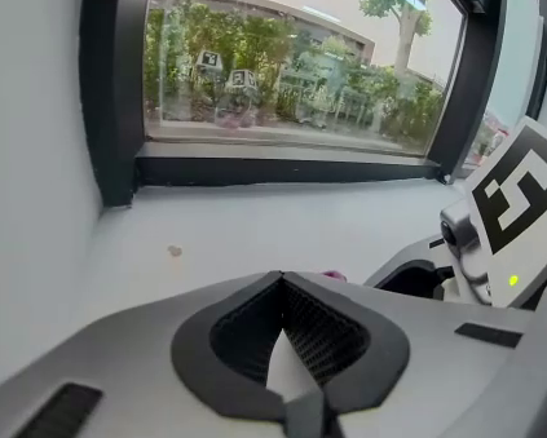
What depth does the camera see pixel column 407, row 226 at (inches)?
12.9 in
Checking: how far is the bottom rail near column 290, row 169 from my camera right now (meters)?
0.345 m
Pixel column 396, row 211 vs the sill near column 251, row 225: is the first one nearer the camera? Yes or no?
no
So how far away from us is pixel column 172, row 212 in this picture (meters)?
0.254 m
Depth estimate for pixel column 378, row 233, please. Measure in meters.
0.301 m
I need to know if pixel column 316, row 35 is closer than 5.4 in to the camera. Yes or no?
no
